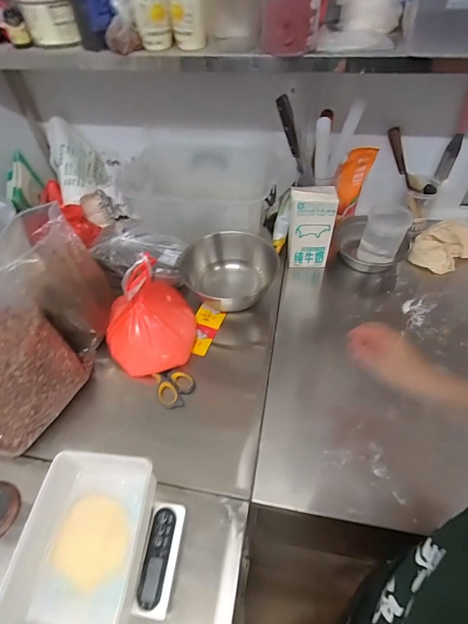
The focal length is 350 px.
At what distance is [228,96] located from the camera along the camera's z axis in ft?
2.221

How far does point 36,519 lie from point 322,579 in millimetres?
1088

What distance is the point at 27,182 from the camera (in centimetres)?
86.4

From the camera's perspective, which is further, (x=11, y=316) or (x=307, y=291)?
(x=307, y=291)

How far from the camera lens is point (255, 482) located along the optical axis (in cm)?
57.7

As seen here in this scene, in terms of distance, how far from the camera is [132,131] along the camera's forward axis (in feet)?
3.087

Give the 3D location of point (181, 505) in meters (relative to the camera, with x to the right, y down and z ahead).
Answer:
(-0.082, 0.304, 0.545)

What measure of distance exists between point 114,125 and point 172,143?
6.46 inches

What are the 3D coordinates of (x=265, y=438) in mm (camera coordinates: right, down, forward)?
(55, 223, 611)

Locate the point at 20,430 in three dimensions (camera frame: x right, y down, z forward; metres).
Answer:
(-0.360, 0.199, 0.586)

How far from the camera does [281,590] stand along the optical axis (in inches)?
45.22

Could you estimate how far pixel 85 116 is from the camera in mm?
922

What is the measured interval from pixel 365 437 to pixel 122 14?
82.6 cm

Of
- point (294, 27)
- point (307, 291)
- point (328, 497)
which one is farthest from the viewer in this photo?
point (307, 291)

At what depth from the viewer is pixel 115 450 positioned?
0.722m

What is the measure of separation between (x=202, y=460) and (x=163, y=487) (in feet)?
0.694

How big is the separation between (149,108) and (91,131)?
248 mm

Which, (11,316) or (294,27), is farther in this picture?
(11,316)

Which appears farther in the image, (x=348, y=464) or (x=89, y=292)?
(x=89, y=292)

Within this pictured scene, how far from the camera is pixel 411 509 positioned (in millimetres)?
545

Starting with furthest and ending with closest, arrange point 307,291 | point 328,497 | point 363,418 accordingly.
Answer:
1. point 307,291
2. point 363,418
3. point 328,497

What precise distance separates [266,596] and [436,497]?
2.922ft

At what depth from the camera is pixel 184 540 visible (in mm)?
529
